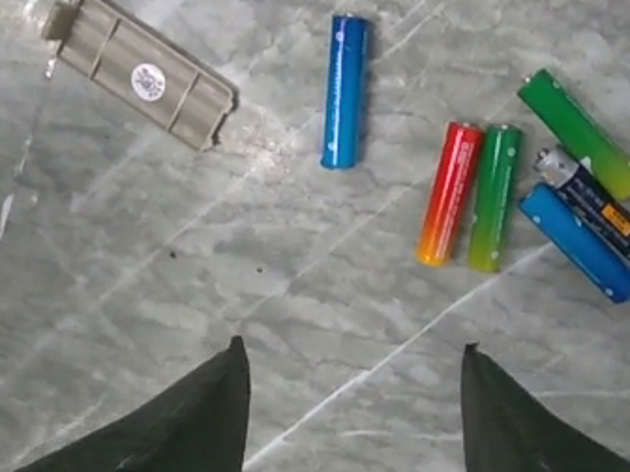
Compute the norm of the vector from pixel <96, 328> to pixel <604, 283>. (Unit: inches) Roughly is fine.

7

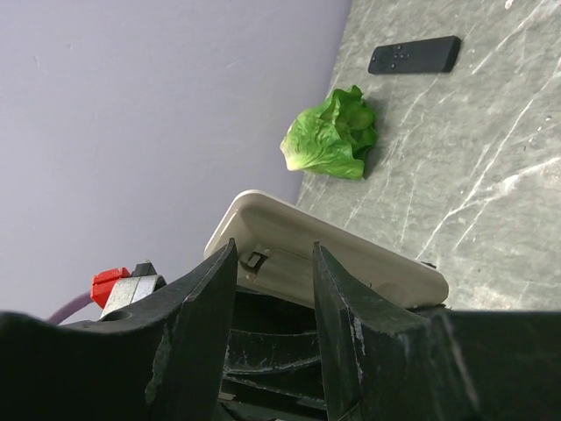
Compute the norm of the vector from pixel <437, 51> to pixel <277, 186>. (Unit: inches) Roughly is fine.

15

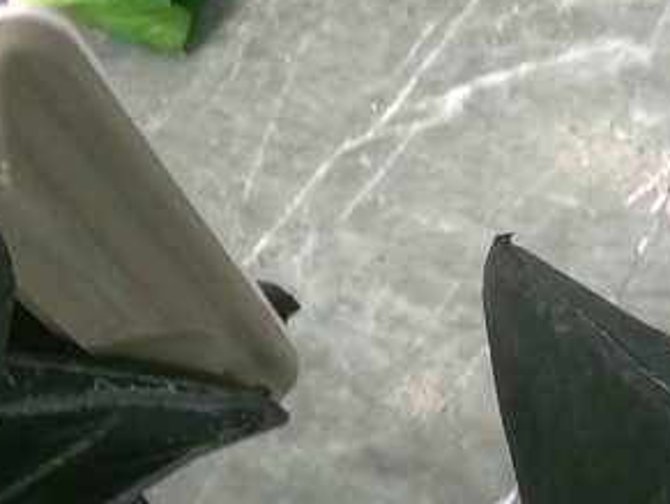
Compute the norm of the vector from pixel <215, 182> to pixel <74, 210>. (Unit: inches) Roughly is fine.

14

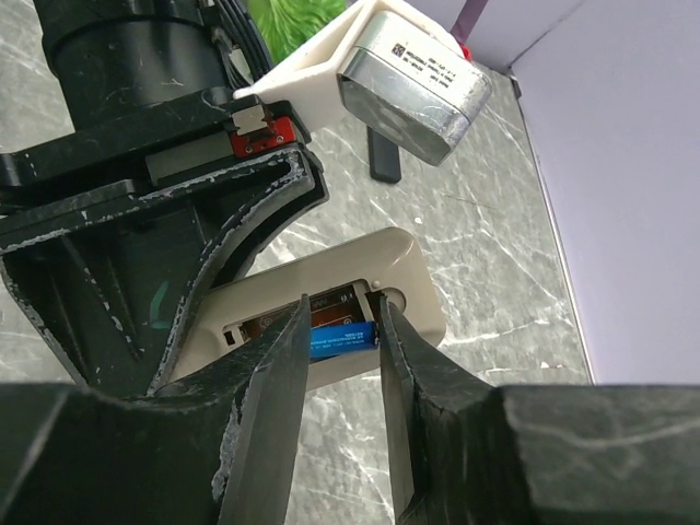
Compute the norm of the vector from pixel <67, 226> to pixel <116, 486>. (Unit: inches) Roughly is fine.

4

